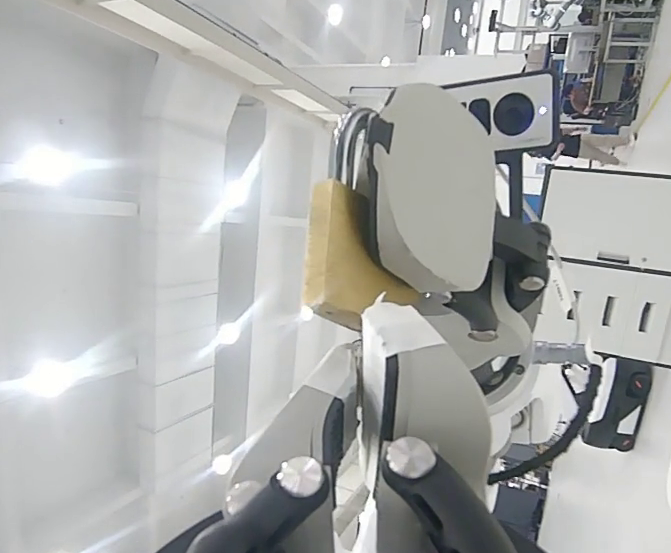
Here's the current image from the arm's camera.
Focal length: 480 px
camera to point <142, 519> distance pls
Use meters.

3.820

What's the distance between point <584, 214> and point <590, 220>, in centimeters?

2.9

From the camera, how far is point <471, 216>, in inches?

5.6

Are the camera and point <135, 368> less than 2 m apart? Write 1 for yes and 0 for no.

0

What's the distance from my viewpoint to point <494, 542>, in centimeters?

6.7

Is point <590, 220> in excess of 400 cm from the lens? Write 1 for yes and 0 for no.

0

